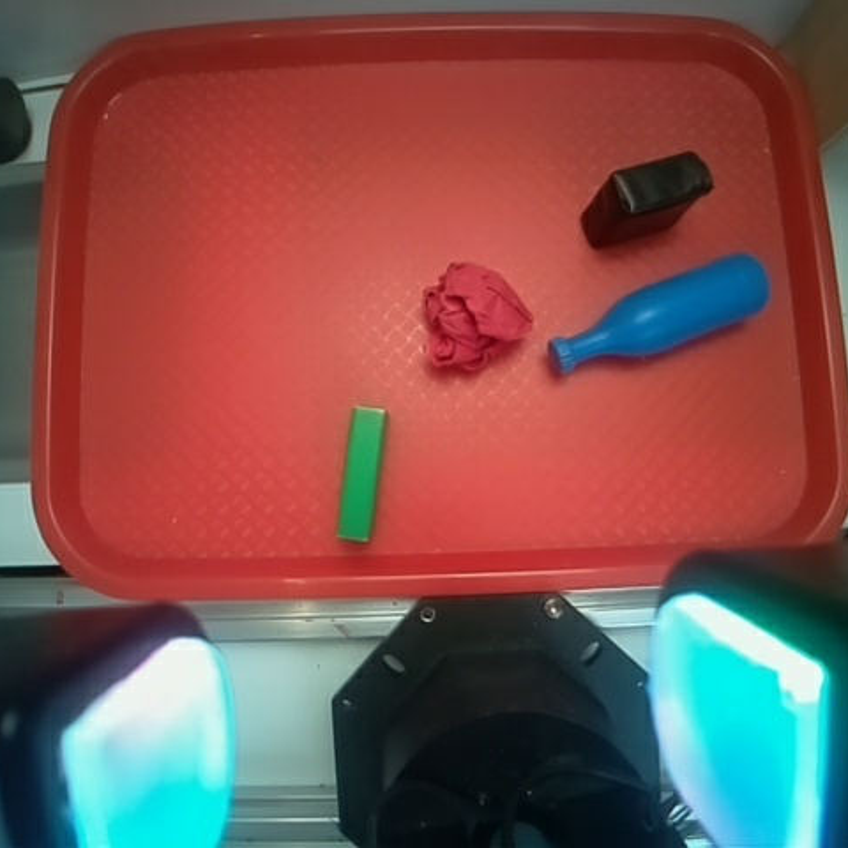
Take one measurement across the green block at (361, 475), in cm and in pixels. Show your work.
Actual span ~ 6.3 cm
Edge pixels: (353, 542), (370, 409)
Span in pixels = sqrt((370 - 353)**2 + (542 - 409)**2) = 134 px
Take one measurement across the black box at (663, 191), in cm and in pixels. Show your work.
Actual span ~ 6.3 cm
Edge pixels: (582, 219), (711, 176)
Span in pixels = sqrt((711 - 582)**2 + (219 - 176)**2) = 136 px
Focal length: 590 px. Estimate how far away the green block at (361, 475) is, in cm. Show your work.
Distance = focal length * actual span / span in pixels = 590 * 6.3 / 134 = 27.7 cm
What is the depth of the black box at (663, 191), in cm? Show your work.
Distance = focal length * actual span / span in pixels = 590 * 6.3 / 136 = 27.3 cm
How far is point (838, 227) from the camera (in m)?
0.32
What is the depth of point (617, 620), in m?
0.29
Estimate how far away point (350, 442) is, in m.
0.27
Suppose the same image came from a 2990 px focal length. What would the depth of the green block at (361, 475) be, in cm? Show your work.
Distance = focal length * actual span / span in pixels = 2990 * 6.3 / 134 = 140.6 cm
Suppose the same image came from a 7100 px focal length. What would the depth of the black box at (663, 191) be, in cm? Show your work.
Distance = focal length * actual span / span in pixels = 7100 * 6.3 / 136 = 328.9 cm
